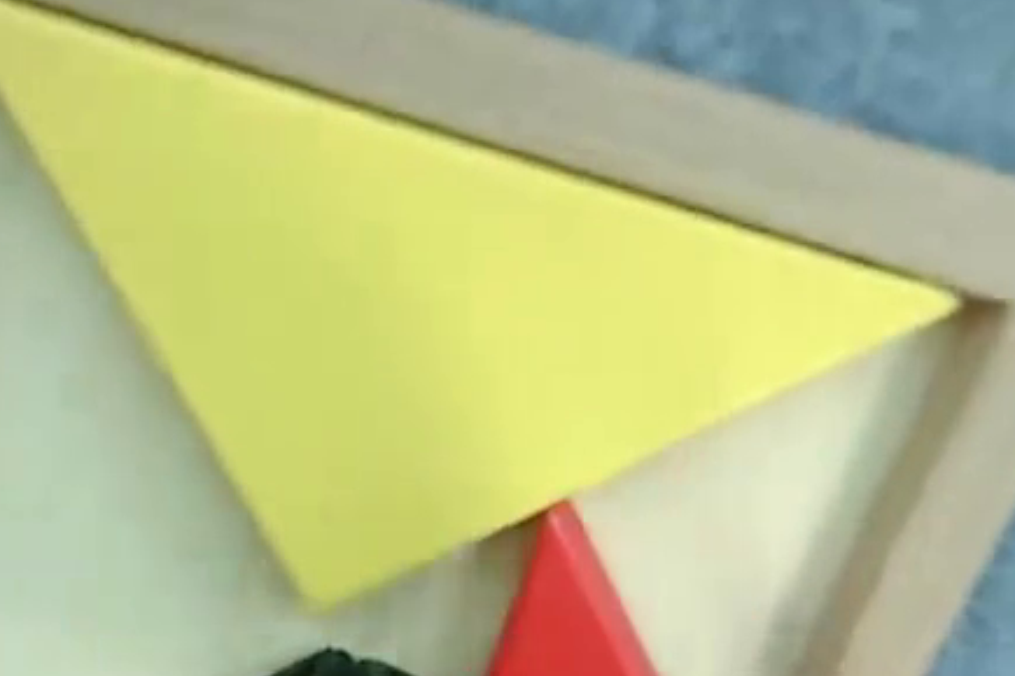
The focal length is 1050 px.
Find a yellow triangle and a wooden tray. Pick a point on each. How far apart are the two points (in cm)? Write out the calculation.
Yellow triangle: pixel (421, 332), depth ~ 9.9 cm
Wooden tray: pixel (26, 579), depth ~ 11.9 cm
Difference across the image ~ 5.1 cm
Depth difference = 11.9 - 9.9 = 2.0 cm
Straight-line distance = sqrt(difference across the image**2 + depth difference**2) = sqrt(5.1**2 + 2.0**2) = 5.5 cm
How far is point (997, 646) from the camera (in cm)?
11.6
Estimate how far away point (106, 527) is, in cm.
11.6
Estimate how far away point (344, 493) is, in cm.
10.4
